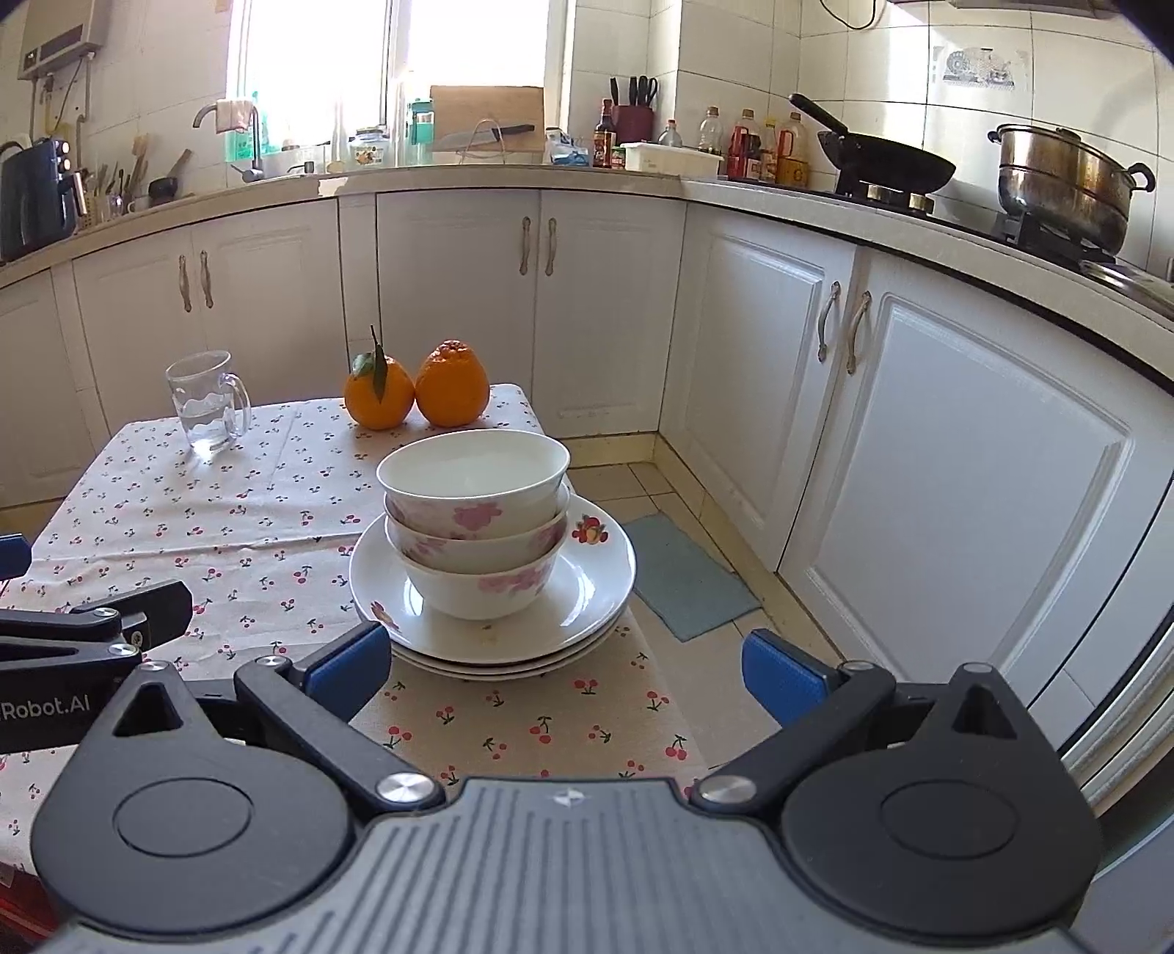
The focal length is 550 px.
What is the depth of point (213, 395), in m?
0.48
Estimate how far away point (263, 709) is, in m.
0.07
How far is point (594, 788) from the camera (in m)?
0.06
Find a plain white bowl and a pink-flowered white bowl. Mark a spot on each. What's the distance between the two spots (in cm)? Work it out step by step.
Plain white bowl: pixel (491, 475), depth ≈ 33.5 cm
Pink-flowered white bowl: pixel (458, 594), depth ≈ 29.0 cm
Difference in the image plane ≈ 6.8 cm
Depth difference = 33.5 − 29.0 = 4.5 cm
Distance = √(difference in the image plane² + depth difference²) = √(6.8² + 4.5²) = 8.2 cm
